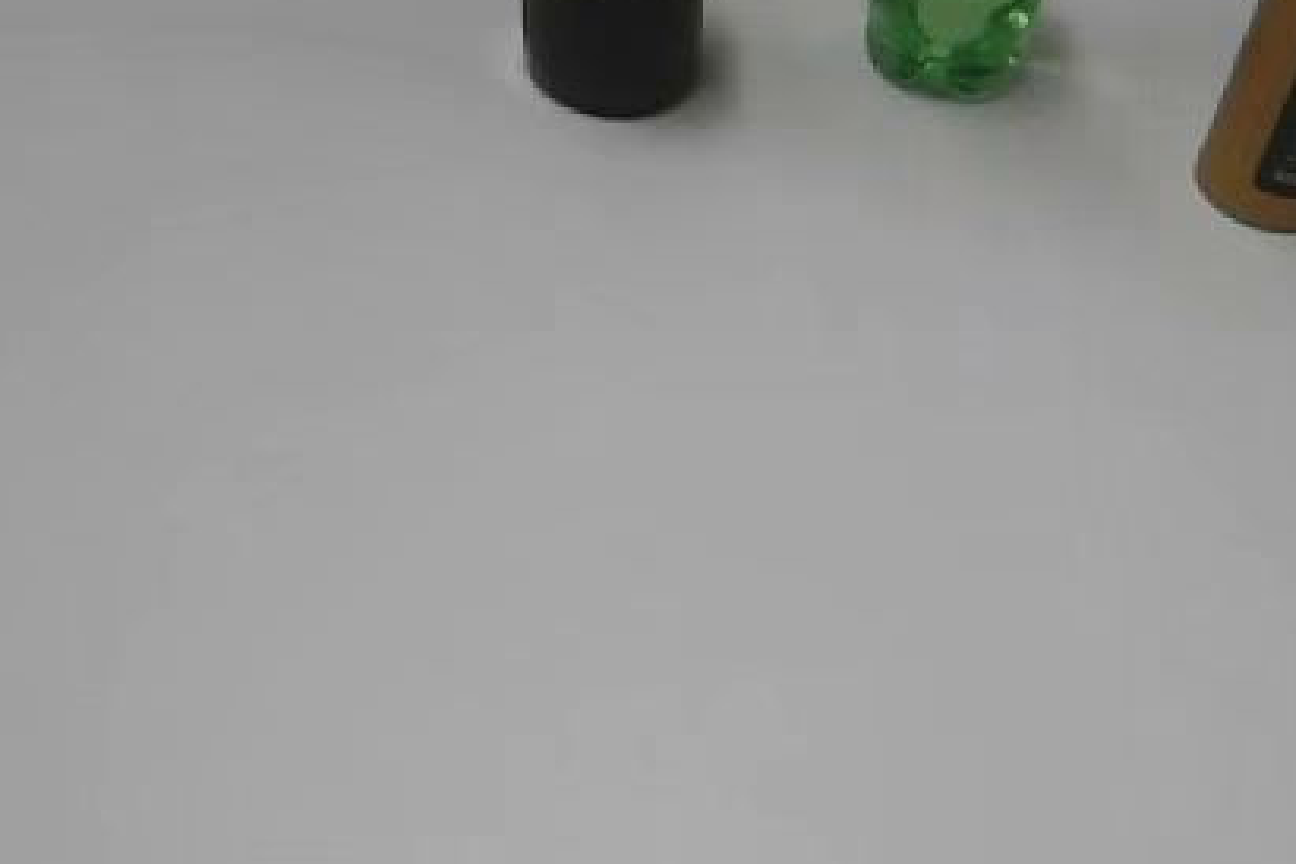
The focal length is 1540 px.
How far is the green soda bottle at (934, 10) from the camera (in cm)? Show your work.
True size ≈ 5.4 cm
Endpoints: (872, 7), (1036, 15)
Apparent size = √((1036 - 872)² + (15 - 7)²) = 164 px
Depth = focal length · true size / apparent size = 1540 · 5.4 / 164 = 50.7 cm
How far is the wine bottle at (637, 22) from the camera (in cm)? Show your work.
True size ≈ 5.5 cm
Endpoints: (525, 22), (701, 22)
Apparent size = 701 - 525 = 176 px
Depth = focal length · true size / apparent size = 1540 · 5.5 / 176 = 48.1 cm
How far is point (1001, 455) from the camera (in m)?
0.432
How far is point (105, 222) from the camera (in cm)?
45.5
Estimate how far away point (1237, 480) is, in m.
0.434
